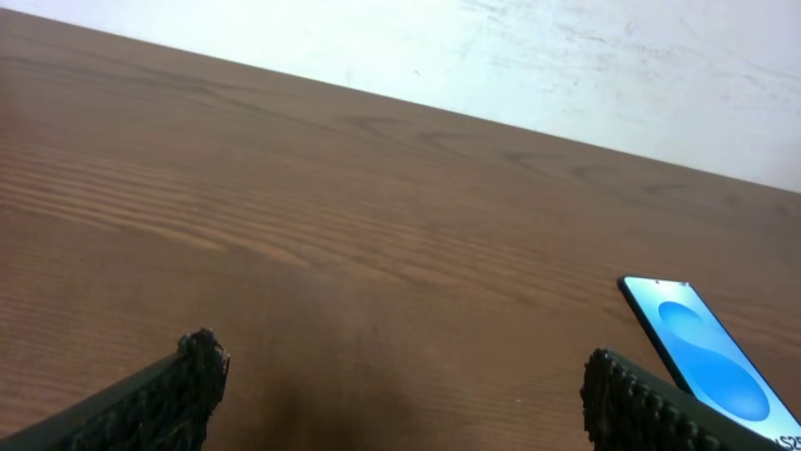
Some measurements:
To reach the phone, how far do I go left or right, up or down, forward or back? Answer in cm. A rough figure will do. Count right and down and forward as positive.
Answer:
(23, 16, 15)
